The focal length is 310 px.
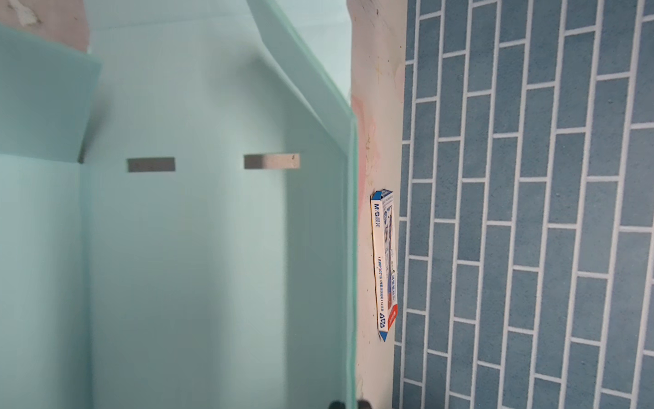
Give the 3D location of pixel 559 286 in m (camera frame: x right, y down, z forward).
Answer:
(0.346, 0.114, 0.428)

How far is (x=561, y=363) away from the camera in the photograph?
422 mm

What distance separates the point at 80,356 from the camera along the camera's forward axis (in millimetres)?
127

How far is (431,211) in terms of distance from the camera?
526mm

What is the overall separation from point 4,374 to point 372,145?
0.360 meters

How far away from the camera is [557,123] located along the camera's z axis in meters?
0.441

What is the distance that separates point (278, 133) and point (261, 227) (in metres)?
0.035

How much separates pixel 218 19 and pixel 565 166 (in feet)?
1.605

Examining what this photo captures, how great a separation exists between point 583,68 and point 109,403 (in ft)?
1.962

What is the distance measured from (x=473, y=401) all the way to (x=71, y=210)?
0.585 meters

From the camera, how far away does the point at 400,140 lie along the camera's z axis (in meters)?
0.505

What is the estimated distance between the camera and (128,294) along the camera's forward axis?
0.436 ft

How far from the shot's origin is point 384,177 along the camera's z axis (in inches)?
17.44

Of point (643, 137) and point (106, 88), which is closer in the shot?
point (106, 88)

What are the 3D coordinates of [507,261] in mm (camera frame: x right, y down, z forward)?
(286, 84, 463)

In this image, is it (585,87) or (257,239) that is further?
(585,87)

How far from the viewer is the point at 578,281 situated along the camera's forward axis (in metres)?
0.417

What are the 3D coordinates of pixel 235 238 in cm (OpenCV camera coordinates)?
(-3.7, 1.4, 12.9)

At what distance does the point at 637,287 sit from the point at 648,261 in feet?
0.116

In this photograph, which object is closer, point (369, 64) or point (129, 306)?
point (129, 306)

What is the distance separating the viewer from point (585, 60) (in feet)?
1.404
